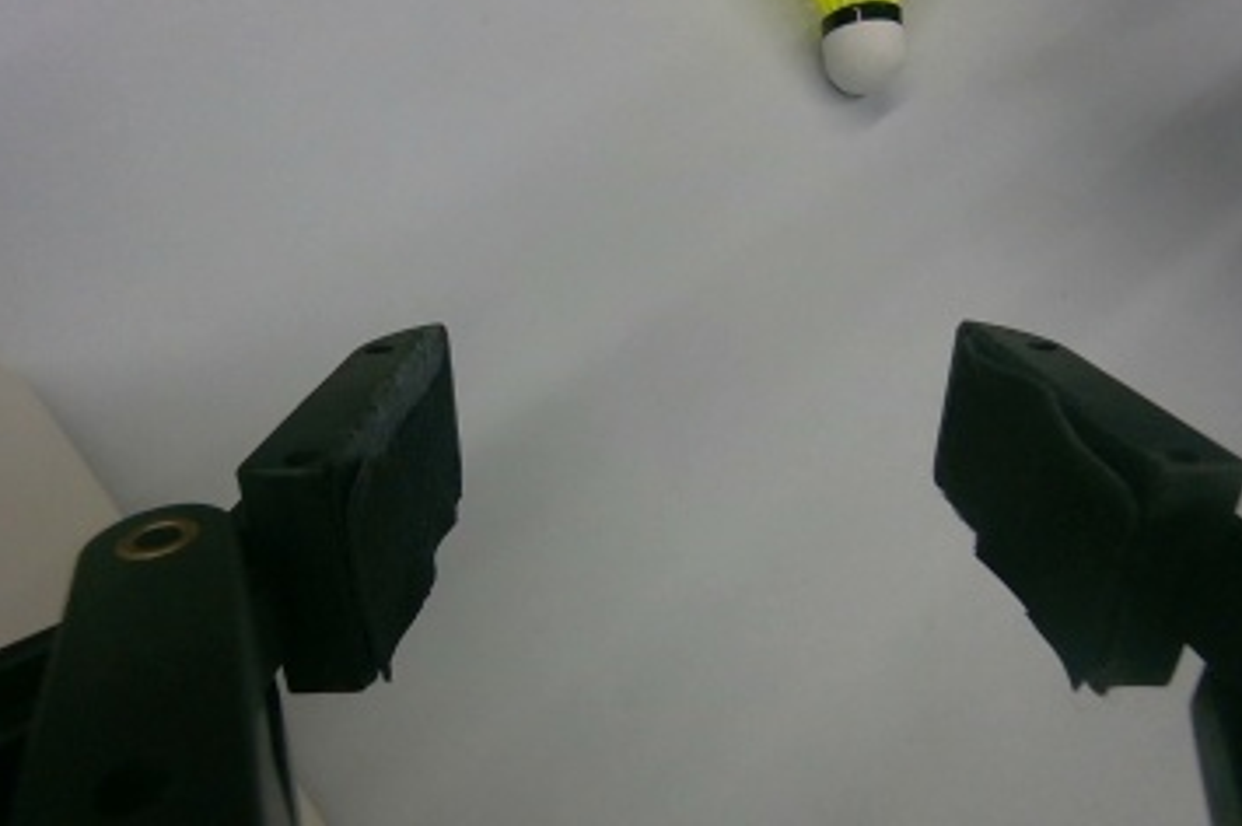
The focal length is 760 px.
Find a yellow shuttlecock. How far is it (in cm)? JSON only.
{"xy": [876, 33], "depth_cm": 24.3}
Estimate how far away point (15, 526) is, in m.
0.192
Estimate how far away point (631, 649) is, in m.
0.211
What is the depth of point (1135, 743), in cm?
22.3
